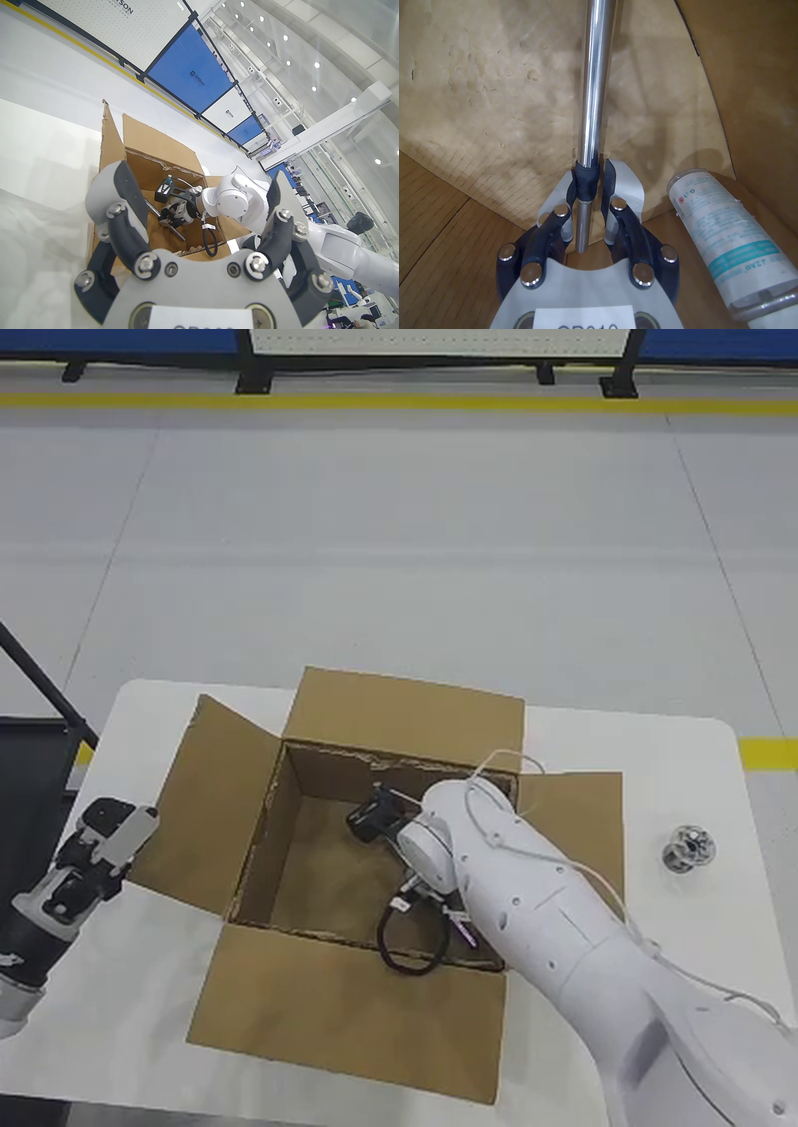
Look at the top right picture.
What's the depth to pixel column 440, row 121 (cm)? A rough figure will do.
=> 11 cm
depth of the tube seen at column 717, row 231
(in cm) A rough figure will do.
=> 9 cm
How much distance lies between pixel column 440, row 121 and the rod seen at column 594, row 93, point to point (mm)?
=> 122 mm
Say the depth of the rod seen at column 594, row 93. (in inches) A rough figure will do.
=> 3 in
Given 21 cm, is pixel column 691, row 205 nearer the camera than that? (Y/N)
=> Y
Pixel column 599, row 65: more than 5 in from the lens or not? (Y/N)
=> N
